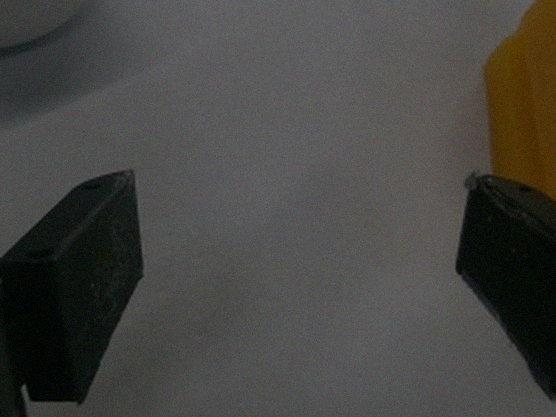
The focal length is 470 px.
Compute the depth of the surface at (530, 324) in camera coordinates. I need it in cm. 8
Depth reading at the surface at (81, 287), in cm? 8
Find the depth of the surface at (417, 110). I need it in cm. 19
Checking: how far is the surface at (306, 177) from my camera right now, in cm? 17
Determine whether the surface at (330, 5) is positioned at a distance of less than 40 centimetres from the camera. Yep.
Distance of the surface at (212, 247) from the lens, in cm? 15
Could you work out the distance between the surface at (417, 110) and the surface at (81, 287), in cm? 15
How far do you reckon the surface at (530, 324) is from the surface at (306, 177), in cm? 9
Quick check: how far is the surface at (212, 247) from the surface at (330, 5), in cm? 12
